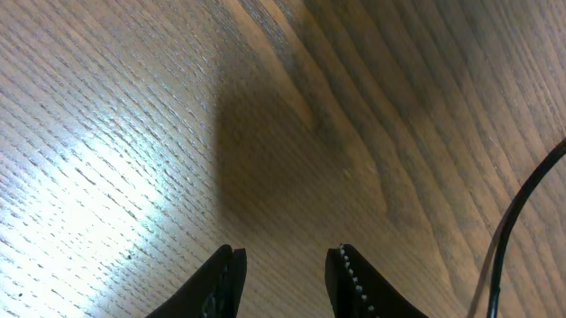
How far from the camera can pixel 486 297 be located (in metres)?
0.182

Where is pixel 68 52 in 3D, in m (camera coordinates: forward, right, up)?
(0.104, -0.077, 0.038)

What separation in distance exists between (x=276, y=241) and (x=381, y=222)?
5.6 cm

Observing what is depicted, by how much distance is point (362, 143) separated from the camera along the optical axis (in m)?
0.137

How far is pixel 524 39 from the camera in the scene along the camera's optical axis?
142 millimetres

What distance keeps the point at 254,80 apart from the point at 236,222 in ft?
0.209

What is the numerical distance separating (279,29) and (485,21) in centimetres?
9.9

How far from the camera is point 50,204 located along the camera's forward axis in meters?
0.116

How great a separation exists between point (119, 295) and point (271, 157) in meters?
0.092

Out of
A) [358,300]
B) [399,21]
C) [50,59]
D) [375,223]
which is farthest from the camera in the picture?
[375,223]

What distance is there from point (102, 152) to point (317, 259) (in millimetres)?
109

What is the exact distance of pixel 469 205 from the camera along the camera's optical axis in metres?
0.160

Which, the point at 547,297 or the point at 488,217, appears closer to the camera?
the point at 488,217

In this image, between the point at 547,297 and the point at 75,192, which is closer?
the point at 75,192

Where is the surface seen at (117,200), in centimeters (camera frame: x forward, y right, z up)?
(12.1, -6.8, -1.7)

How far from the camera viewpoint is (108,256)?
126 mm

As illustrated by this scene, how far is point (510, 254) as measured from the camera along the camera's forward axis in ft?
0.580

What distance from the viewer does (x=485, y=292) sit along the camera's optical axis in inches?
7.11

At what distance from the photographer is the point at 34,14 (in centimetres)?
10.0

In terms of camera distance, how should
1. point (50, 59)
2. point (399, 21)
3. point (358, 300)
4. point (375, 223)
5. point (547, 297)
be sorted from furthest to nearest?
1. point (547, 297)
2. point (375, 223)
3. point (399, 21)
4. point (50, 59)
5. point (358, 300)

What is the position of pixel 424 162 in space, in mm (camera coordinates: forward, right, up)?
(147, 72, -2)

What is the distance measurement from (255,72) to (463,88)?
0.102 m
